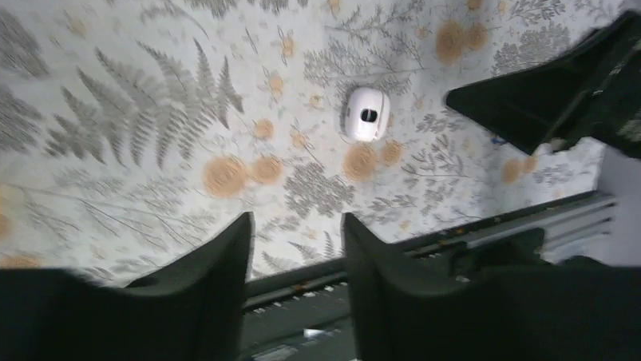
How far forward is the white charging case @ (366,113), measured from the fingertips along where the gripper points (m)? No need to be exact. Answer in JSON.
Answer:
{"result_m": 0.18}
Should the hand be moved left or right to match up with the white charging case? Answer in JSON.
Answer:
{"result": "right"}
